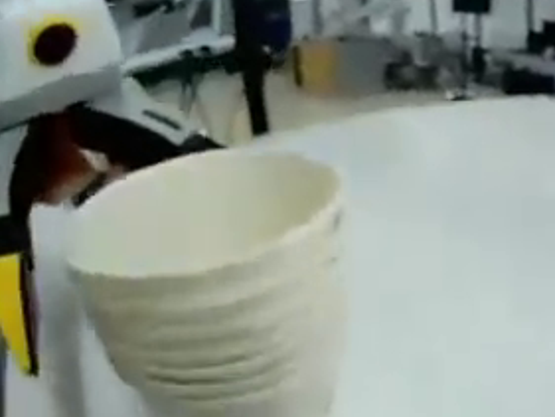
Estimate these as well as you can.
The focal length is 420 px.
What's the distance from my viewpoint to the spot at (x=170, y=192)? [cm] 11.9 cm.
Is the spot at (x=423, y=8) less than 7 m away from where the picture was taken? yes
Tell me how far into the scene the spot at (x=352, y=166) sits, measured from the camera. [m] 0.457 m from the camera.
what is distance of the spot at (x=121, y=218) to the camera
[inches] The camera is 4.2 in from the spot at (x=121, y=218).
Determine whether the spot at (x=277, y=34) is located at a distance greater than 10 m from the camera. no
